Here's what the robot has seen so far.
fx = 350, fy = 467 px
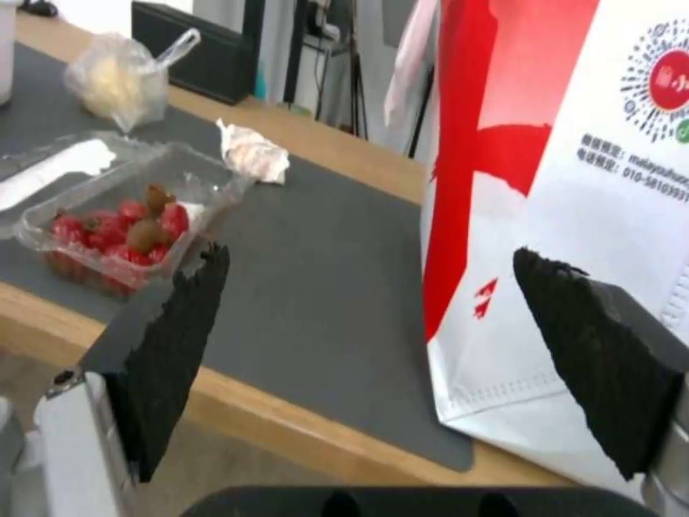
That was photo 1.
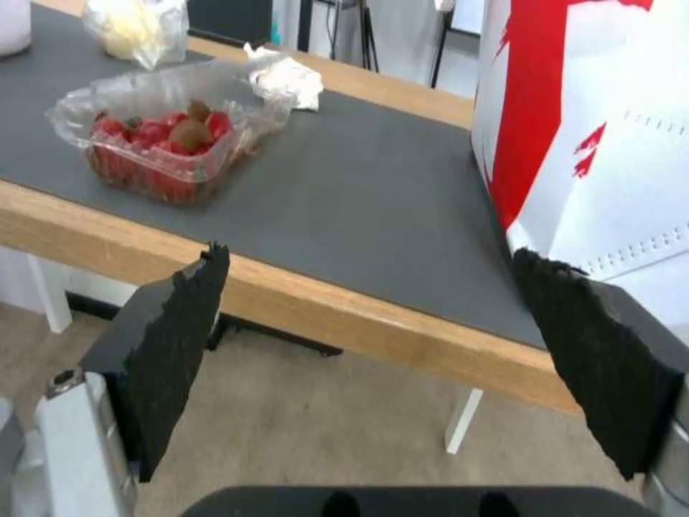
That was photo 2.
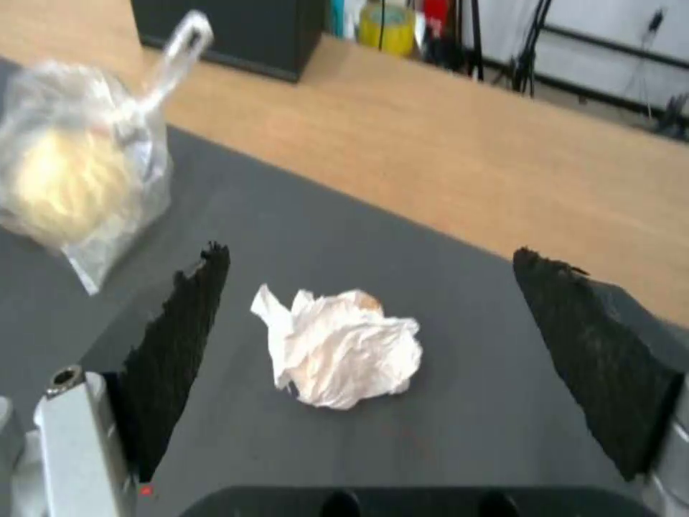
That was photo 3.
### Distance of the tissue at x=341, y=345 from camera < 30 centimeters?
yes

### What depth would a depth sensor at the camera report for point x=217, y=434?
19.1 centimeters

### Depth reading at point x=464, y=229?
31.2 centimeters

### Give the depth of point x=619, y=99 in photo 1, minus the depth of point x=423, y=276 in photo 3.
-10.0 centimeters

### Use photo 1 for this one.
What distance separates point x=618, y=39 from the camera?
16.9 centimeters

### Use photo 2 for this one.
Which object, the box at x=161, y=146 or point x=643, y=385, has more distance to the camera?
the box at x=161, y=146

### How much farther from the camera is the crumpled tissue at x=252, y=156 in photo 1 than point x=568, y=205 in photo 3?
10.2 centimeters

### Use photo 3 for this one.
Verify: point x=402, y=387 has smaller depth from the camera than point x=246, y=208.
yes

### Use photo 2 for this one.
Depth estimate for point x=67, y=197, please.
22.0 centimeters

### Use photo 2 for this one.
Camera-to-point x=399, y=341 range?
21.1 centimeters

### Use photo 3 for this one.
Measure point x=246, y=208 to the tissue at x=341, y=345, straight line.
13.7 centimeters

